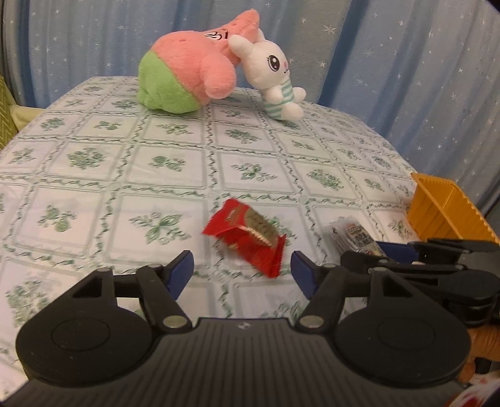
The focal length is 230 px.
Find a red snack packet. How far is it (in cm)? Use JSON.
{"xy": [247, 238], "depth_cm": 17.3}
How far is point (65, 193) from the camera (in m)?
0.178
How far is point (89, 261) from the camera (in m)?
0.144
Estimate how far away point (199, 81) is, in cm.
28.4
